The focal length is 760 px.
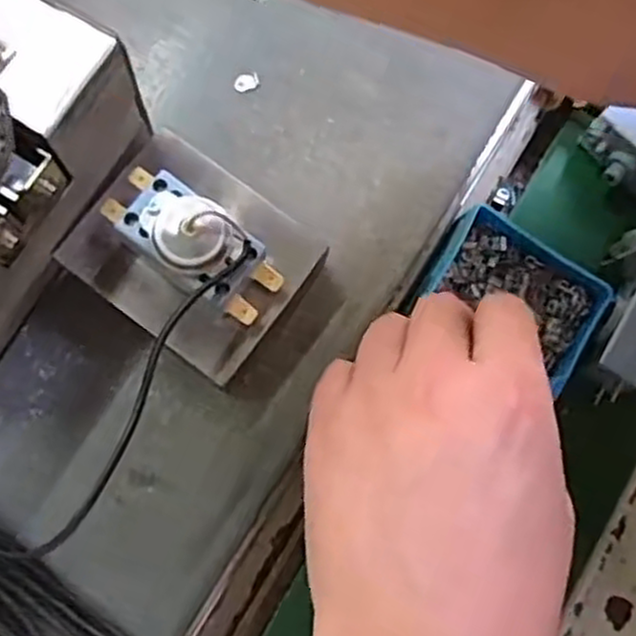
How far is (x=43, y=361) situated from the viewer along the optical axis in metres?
0.291

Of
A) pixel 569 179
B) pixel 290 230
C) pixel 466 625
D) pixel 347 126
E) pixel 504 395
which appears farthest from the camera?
pixel 569 179

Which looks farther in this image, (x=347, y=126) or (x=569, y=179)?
(x=569, y=179)

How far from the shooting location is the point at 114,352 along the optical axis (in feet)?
0.964

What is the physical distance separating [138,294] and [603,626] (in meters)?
0.232

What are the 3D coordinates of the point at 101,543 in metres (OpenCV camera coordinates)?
(-0.081, 0.083, 0.282)

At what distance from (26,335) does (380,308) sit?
14.1cm

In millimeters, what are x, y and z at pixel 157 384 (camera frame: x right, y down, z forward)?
(-63, 26, 294)

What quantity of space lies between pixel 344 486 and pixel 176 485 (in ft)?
0.295

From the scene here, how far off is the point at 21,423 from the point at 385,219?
165 millimetres

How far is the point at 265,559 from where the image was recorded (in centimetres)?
31.4

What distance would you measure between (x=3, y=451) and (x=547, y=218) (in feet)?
0.864

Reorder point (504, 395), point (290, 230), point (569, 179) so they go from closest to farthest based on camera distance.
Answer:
point (504, 395) < point (290, 230) < point (569, 179)

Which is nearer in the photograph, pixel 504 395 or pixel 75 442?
pixel 504 395

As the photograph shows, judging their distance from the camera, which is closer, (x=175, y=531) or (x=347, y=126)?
(x=175, y=531)

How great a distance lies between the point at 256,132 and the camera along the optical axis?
31.0 cm

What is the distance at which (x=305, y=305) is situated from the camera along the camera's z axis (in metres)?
0.304

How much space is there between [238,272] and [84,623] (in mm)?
136

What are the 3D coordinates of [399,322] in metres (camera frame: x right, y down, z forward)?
(0.027, 0.001, 0.262)

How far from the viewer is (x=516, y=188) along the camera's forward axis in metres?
0.368

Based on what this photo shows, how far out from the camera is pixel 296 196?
0.310m

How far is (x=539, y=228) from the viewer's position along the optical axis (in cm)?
36.9

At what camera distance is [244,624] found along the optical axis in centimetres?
31.1
